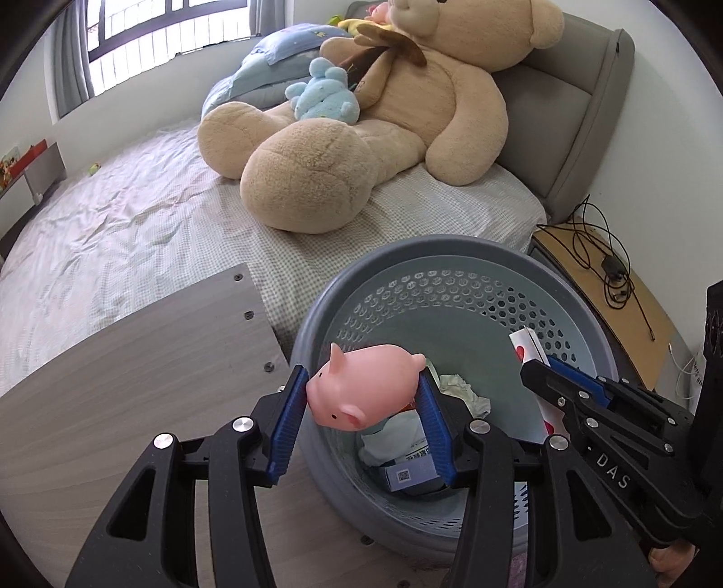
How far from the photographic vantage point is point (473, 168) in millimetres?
557

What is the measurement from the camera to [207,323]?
20.9cm

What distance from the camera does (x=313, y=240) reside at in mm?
436

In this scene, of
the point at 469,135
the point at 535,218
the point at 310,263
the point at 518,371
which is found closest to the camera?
the point at 518,371

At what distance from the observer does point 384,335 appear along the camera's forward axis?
1.009 feet

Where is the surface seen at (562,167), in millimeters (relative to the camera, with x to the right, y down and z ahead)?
(546, -368, 539)

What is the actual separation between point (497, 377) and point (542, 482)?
300 mm

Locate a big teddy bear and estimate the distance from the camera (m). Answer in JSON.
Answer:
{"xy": [384, 113], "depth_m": 0.591}

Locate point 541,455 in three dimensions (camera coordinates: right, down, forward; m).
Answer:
(0.056, 0.048, 0.064)

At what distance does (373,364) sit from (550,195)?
805mm

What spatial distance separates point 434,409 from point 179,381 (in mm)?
191

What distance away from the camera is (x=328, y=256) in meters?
0.42

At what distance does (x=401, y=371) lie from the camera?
0.351 ft

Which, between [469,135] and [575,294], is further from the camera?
[469,135]

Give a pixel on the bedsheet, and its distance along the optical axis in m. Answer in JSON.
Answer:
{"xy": [136, 235], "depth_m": 0.428}

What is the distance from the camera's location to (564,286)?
0.21 metres

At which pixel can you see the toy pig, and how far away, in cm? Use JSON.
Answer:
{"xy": [362, 389], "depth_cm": 10.0}

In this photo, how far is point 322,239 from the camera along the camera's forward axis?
43.6cm

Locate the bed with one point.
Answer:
(113, 226)

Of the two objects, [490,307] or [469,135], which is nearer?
[490,307]

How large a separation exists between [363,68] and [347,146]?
20.09 inches
